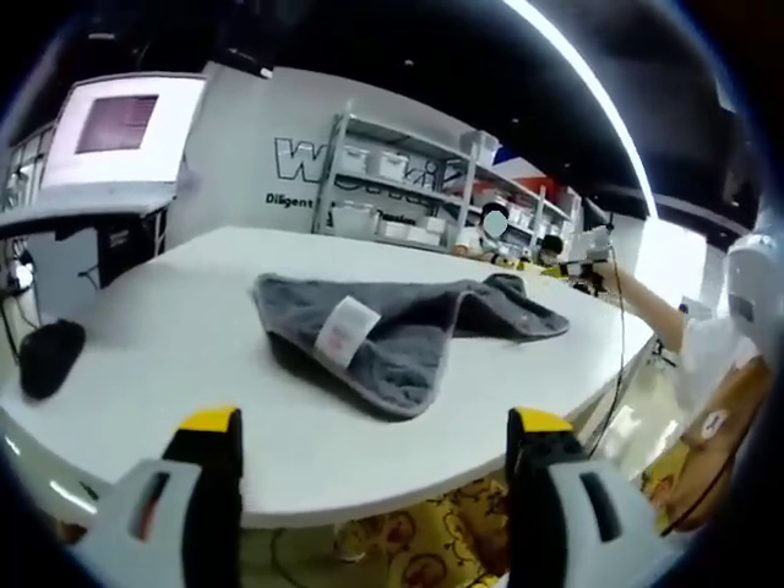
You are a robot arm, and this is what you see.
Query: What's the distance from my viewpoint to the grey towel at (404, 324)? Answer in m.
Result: 0.314 meters
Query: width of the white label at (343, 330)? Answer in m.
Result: 0.030 meters
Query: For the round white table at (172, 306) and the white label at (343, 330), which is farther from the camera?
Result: the round white table
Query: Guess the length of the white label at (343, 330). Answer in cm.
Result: 4.6 centimeters
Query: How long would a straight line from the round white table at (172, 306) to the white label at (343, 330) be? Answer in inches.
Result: 9.6 inches
